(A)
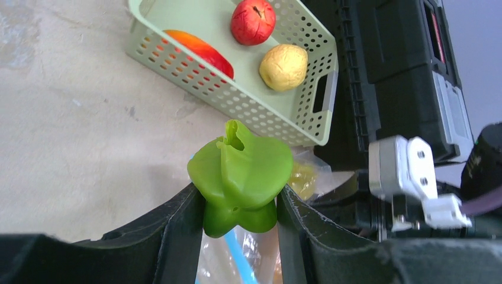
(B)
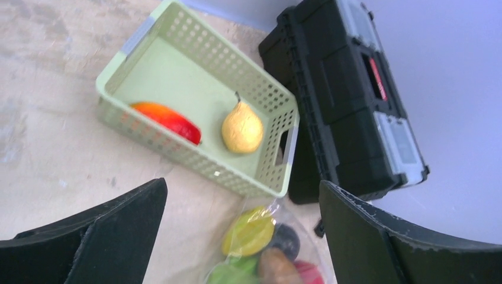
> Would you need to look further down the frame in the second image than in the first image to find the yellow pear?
Yes.
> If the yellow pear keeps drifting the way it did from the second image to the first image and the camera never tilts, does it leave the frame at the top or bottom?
Top.
